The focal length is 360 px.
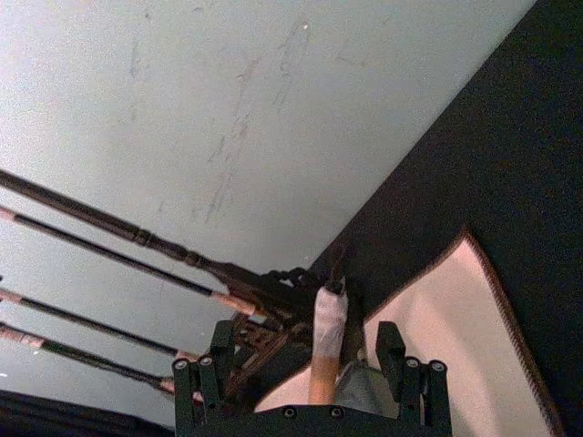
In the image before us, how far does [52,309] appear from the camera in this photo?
340 millimetres

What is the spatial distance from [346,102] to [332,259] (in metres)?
0.19

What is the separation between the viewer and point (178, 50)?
33.7cm

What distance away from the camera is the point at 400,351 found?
0.479ft

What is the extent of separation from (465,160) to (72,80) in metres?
0.38

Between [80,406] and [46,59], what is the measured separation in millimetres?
957

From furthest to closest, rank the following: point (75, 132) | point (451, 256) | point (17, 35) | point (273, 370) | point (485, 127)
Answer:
point (273, 370) → point (75, 132) → point (17, 35) → point (485, 127) → point (451, 256)

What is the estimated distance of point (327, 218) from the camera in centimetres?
46.3

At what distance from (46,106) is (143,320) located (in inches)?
16.62

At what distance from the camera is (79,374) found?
2.769 ft

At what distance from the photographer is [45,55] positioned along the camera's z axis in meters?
0.35

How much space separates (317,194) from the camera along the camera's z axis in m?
0.44

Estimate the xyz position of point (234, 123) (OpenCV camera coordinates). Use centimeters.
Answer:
(-5.9, -10.2, 38.3)

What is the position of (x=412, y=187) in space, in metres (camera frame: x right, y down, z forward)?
(0.118, -0.031, 0.345)

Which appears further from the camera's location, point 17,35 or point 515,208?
point 17,35

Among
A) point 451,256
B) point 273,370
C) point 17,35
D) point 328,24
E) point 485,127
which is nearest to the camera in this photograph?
point 451,256

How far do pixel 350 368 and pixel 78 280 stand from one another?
541mm

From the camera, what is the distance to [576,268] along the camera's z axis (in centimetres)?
17.2

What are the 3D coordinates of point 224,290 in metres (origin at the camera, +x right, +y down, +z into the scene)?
(-0.105, 0.117, 0.581)

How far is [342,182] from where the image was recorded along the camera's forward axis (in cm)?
42.3

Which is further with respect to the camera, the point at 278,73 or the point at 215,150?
the point at 215,150

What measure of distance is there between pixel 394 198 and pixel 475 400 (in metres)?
0.21
